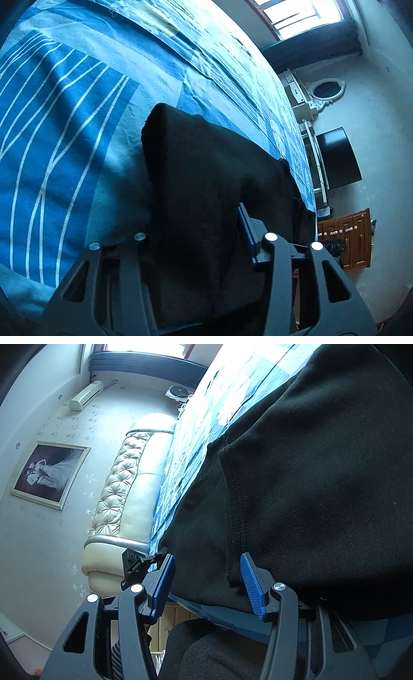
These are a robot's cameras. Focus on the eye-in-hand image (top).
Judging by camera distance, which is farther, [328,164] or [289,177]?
[328,164]

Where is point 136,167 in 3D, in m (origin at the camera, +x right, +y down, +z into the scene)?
(-0.045, 0.000, 0.097)

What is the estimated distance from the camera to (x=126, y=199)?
0.087m

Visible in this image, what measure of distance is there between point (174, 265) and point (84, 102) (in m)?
0.113

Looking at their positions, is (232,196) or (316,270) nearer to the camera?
(316,270)

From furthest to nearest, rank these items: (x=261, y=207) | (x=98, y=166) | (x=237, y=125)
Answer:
(x=237, y=125), (x=261, y=207), (x=98, y=166)

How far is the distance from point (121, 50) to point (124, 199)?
0.447ft

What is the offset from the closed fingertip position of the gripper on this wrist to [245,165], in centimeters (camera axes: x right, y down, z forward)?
(3.7, -3.6, 1.8)

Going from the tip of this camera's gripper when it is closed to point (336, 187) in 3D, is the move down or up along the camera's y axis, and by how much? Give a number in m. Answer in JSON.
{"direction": "down", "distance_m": 0.213}

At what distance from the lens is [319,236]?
1.279 metres

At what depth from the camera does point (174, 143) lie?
0.082m

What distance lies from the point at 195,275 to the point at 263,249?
0.134ft

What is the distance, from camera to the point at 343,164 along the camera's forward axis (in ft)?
4.895

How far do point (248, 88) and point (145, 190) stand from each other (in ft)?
1.141

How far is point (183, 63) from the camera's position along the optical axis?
0.175 meters

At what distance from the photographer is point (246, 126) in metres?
0.251

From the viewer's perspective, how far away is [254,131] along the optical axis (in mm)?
272

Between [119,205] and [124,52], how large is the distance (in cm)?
13.7

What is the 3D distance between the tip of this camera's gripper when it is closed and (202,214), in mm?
48

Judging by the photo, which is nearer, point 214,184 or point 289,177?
point 214,184

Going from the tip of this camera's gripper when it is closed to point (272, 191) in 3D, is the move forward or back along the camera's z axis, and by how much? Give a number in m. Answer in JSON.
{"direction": "forward", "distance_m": 0.076}

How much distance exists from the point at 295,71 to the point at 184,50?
3.437 m

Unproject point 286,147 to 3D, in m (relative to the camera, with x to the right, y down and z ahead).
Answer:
(0.263, -0.064, 0.474)

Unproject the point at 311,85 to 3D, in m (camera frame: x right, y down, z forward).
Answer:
(2.063, -1.590, 2.303)

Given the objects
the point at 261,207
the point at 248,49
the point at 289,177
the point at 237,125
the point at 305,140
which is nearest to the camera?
the point at 261,207

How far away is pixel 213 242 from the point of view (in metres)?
0.084

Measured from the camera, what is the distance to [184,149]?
8.6 cm
